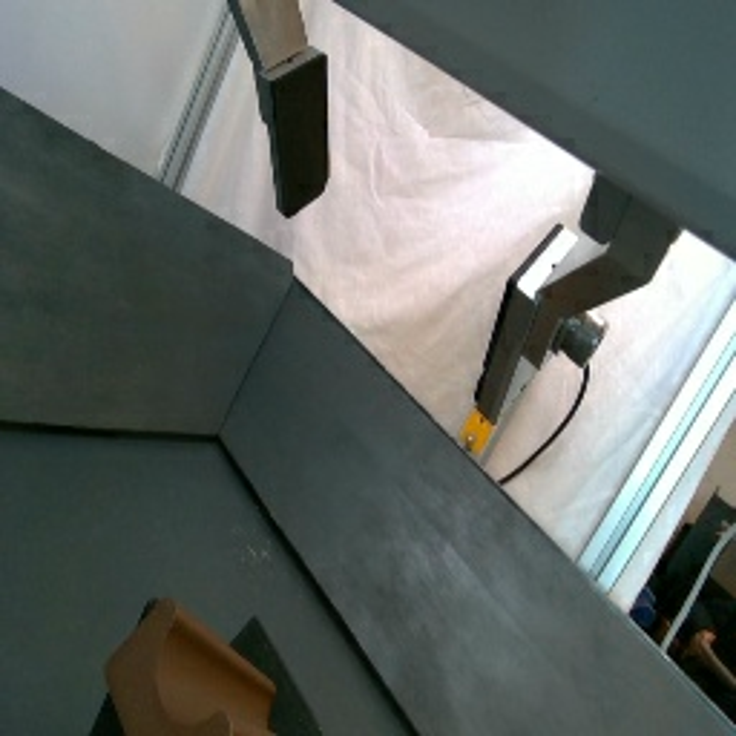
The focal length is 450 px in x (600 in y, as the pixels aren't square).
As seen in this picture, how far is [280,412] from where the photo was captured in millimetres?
540

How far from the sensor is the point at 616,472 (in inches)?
20.45

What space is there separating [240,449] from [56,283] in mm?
219

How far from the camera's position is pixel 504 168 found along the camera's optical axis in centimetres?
63.1

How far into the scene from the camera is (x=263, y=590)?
0.40 metres

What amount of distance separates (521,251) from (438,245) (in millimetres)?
123

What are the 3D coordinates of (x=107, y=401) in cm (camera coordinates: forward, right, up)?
(41.4, -23.3, -2.1)

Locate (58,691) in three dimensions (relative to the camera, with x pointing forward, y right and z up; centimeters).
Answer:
(24.4, -16.4, -13.2)

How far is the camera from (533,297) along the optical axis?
10.4 centimetres

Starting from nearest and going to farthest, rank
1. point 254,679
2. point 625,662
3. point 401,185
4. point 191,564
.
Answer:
point 254,679
point 191,564
point 625,662
point 401,185

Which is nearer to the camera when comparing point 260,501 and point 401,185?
point 260,501

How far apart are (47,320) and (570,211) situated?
22.53 inches

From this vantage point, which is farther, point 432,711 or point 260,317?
point 260,317

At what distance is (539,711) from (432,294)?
39.6 centimetres

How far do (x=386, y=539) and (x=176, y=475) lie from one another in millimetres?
214

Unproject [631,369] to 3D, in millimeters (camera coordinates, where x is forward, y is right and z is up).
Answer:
(526, 320, 1)

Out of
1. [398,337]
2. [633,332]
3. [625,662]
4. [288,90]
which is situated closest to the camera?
[288,90]

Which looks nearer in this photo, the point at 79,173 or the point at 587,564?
the point at 79,173

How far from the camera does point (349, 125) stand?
0.77 m

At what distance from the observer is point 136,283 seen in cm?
45.0

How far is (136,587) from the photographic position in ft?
1.05

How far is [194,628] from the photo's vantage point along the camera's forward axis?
18.0cm

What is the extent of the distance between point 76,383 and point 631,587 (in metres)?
0.59
